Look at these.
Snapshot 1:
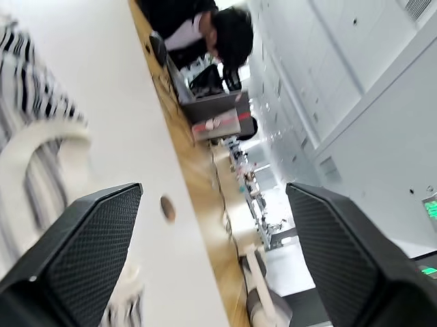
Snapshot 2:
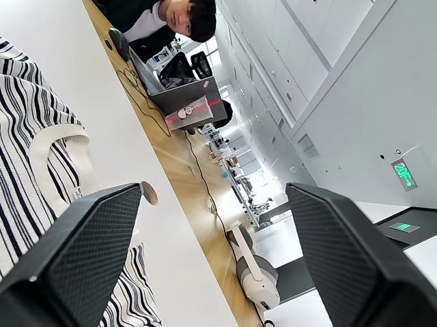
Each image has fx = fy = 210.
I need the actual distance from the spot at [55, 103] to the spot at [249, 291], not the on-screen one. 22.6in.
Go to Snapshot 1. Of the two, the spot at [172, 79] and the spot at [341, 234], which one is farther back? The spot at [172, 79].
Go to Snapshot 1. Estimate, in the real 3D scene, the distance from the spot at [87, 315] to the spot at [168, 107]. 22.3in.
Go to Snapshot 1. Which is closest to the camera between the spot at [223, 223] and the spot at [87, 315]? The spot at [87, 315].
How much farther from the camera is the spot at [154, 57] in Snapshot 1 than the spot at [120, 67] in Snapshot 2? 3.4in.
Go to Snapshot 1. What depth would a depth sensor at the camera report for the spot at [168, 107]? 22.5in.
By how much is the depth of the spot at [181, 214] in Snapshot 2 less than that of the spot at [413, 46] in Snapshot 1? 43.5in.
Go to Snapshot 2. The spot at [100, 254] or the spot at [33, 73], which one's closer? The spot at [100, 254].
